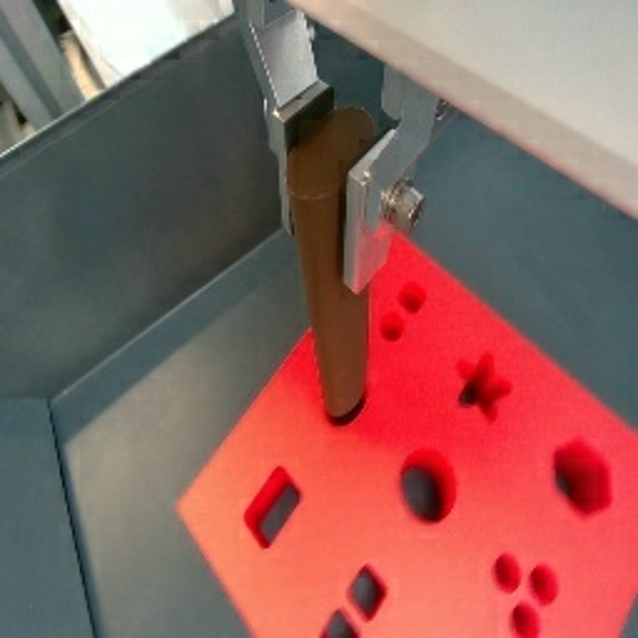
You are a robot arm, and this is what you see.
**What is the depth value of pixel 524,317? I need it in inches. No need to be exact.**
The depth is 13 in.

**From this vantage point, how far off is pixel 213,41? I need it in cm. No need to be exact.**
Pixel 213,41 sits about 28 cm away.

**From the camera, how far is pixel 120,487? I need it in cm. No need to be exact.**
It's 32 cm away.

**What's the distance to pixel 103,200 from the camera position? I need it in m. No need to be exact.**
That's 0.30 m.

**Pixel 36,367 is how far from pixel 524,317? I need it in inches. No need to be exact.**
It's about 17 in.

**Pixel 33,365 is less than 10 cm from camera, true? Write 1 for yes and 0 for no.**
0

